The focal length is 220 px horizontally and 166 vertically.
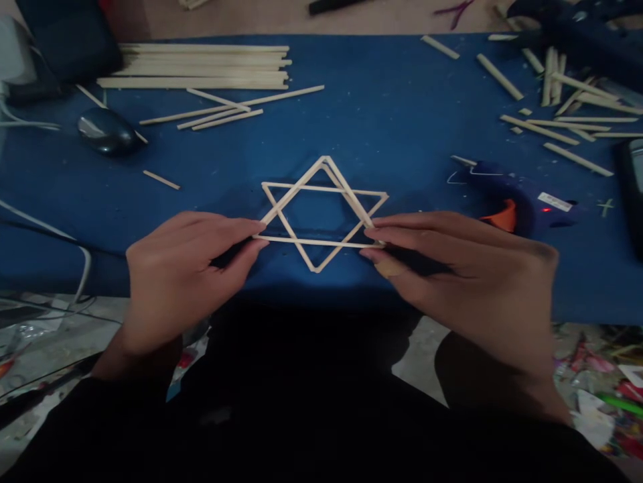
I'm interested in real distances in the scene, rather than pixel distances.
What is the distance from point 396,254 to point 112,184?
0.290 meters

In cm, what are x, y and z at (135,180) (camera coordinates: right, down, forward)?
(-18.8, -8.3, 18.5)

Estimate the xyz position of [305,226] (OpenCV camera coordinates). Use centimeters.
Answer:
(-1.7, -1.9, 21.1)

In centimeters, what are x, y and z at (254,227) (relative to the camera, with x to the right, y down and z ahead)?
(-5.7, -1.6, 17.2)

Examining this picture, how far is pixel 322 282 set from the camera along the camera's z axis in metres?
0.219

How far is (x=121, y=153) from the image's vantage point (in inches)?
6.83

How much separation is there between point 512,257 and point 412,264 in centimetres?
6.0

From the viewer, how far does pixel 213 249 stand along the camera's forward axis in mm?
132

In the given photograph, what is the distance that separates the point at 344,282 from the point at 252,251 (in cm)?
10.1

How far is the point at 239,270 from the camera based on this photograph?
0.543 ft

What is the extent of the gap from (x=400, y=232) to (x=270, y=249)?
0.111 meters

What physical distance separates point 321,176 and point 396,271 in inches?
5.28

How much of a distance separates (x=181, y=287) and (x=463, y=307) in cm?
18.4

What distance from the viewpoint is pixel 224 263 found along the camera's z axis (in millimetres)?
166

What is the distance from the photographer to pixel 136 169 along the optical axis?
0.186 m

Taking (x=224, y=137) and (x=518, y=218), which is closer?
(x=224, y=137)

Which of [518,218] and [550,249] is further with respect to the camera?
[518,218]

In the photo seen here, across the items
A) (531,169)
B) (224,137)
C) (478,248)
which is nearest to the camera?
(478,248)

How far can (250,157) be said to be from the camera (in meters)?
0.207

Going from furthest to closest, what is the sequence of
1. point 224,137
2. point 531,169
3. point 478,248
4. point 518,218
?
point 531,169
point 518,218
point 224,137
point 478,248

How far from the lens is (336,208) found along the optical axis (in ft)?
0.717

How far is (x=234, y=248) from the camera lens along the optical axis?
0.176 meters
